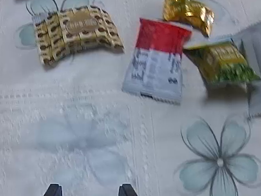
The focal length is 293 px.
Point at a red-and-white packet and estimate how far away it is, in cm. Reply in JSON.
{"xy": [157, 62], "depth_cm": 23.1}
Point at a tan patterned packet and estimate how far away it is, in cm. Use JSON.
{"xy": [78, 34], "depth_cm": 22.9}
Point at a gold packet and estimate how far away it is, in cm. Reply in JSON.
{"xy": [188, 11], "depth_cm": 23.7}
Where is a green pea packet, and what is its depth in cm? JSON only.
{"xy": [223, 62], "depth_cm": 20.7}
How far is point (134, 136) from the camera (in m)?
0.228
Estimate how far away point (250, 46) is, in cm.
22.5
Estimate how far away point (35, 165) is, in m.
0.223
